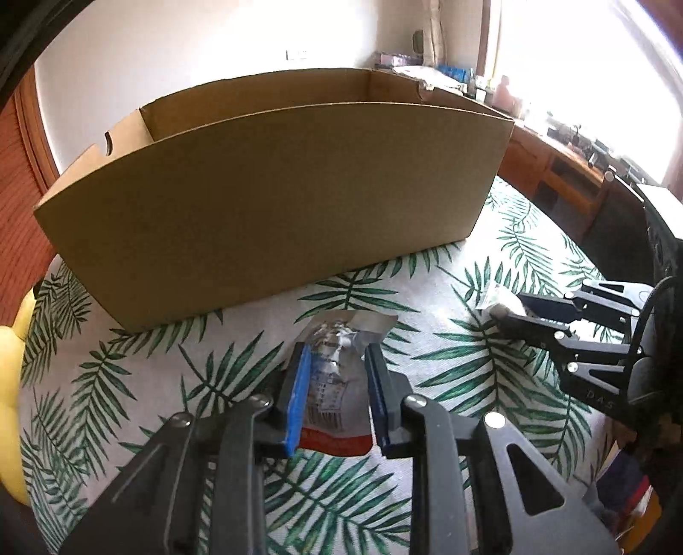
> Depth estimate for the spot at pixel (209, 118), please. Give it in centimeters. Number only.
23.8
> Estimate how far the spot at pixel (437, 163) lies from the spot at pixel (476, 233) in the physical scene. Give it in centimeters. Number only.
12.3
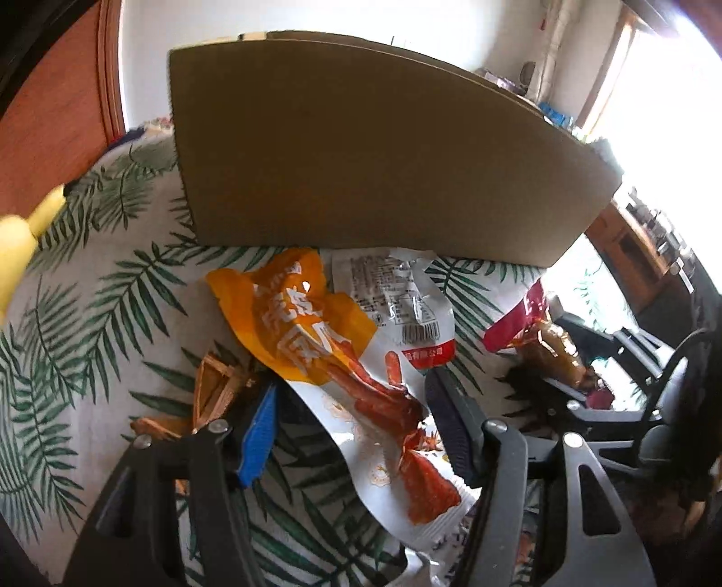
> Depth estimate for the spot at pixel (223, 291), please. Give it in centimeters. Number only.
12.3
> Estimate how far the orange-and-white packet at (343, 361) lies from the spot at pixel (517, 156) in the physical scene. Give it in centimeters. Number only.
14.1
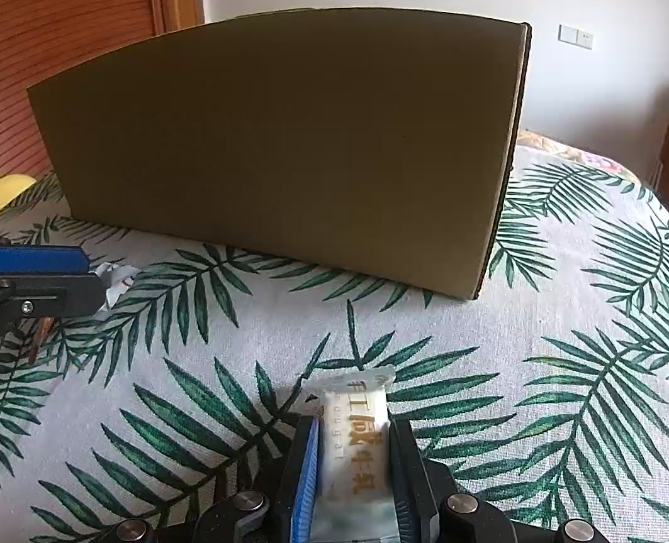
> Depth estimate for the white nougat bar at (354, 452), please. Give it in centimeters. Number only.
10.1
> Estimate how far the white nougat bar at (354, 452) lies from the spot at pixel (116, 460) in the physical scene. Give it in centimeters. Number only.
9.1
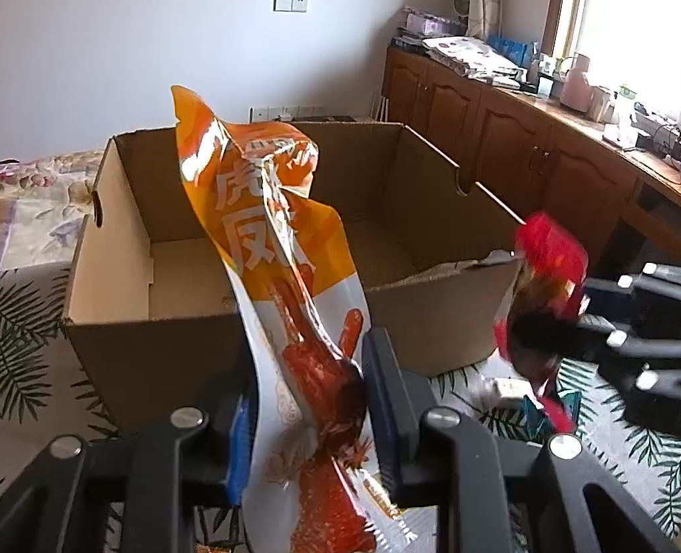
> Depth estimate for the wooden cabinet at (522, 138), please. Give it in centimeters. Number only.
138.5
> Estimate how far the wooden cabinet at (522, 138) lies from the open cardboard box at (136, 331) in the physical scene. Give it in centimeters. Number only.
154.7
